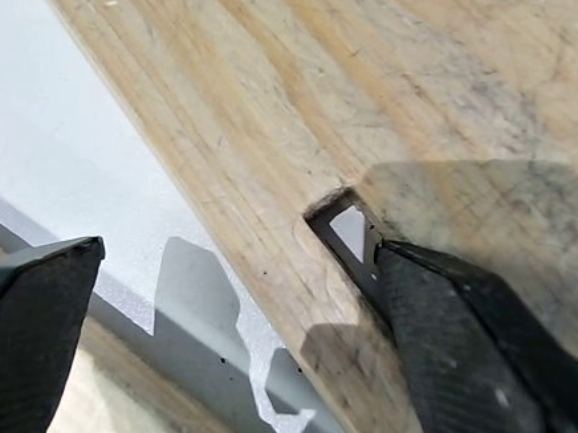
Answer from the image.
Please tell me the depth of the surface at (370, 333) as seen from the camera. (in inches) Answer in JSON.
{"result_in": 3.6}
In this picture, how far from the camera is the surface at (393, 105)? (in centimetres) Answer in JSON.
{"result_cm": 10.5}
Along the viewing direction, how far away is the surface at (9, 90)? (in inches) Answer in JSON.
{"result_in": 5.3}
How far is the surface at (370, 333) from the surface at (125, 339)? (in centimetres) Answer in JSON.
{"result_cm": 7.1}
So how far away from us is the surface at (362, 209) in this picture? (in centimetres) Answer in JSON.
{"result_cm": 10.1}
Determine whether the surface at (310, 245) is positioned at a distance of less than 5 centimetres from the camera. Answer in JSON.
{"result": false}
